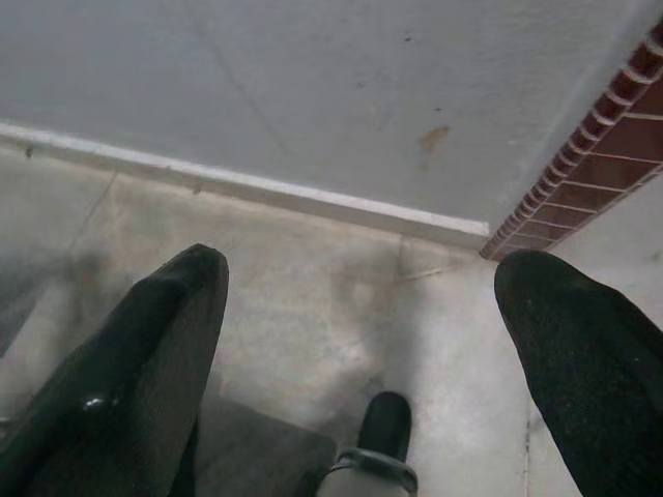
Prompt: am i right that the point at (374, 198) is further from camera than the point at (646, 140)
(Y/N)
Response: Y

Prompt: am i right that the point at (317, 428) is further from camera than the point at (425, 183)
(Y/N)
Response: Y

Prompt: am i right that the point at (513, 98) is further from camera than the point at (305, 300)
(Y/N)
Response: N

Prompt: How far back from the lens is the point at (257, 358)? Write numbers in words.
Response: twenty-seven inches

